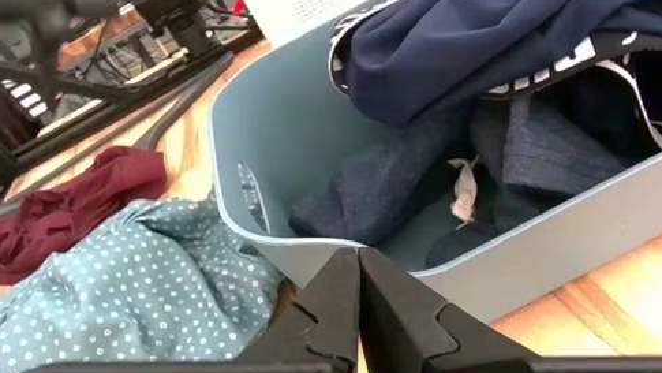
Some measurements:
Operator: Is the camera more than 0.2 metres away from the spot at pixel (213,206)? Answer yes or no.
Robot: yes
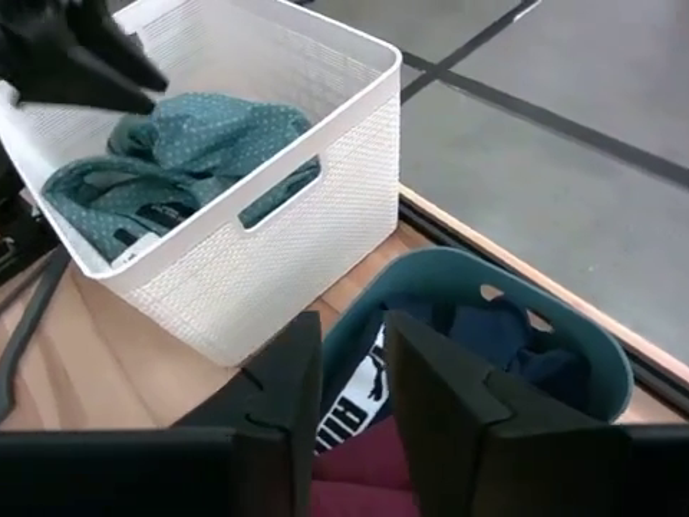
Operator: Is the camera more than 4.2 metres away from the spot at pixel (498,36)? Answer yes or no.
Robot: no
